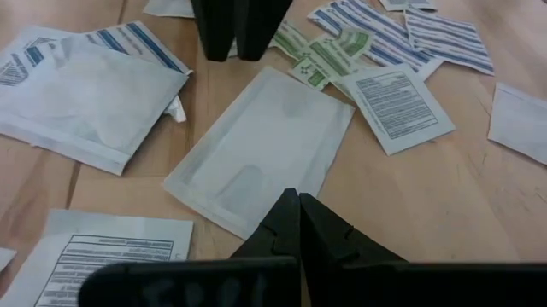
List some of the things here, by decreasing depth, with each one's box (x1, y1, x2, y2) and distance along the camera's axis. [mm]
- blue striped bandage packet: [405, 8, 494, 76], 196 mm
- blue striped bandage packet: [308, 0, 443, 80], 179 mm
- blue striped bandage packet: [26, 21, 191, 75], 151 mm
- white gauze packet: [164, 67, 354, 239], 130 mm
- white gauze packet: [0, 37, 188, 175], 122 mm

